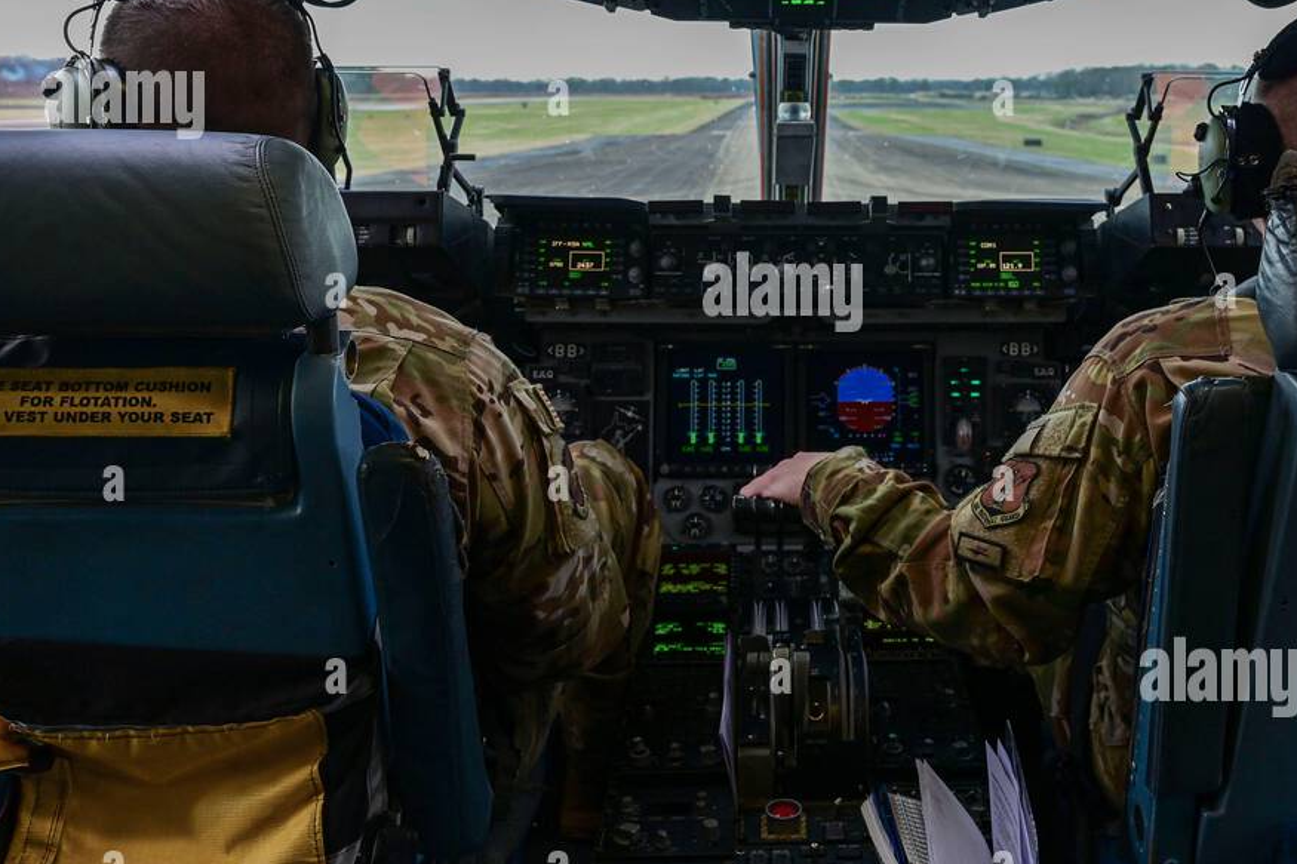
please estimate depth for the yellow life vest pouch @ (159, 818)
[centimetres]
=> Around 78.6 centimetres.
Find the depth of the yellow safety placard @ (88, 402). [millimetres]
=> Somewhere near 758 millimetres.
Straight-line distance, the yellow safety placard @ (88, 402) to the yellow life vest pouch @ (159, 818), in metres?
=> 0.253 metres
